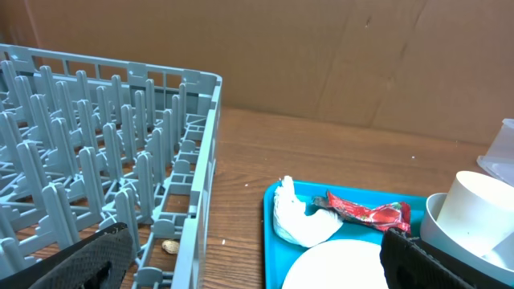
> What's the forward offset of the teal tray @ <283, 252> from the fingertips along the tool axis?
Only counting the approach direction, the teal tray @ <283, 252> is forward of the fingertip plane by 13.6 centimetres.
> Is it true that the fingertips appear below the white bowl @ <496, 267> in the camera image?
No.
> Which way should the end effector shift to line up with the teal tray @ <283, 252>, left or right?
With respect to the fingers, the teal tray @ <283, 252> is located on the right.
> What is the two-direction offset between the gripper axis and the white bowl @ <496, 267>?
In the wrist camera view, aligning the jaws with the white bowl @ <496, 267> takes a move of 23.4 centimetres right and 14.6 centimetres down.
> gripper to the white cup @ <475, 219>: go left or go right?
The white cup @ <475, 219> lies to the gripper's right.
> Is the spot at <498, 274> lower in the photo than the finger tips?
Yes.
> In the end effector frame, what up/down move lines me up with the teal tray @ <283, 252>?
The up/down offset of the teal tray @ <283, 252> from the tool axis, in the end effector's frame, is 16.1 centimetres down.
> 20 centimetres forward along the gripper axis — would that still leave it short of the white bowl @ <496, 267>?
no
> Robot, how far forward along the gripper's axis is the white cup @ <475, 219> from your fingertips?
Along the gripper's pointing direction, the white cup @ <475, 219> lies ahead of the fingertips by 15.4 centimetres.
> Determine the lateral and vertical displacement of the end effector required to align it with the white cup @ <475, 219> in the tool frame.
The alignment correction needed for the white cup @ <475, 219> in the gripper's frame is 24.6 centimetres right and 13.1 centimetres down.
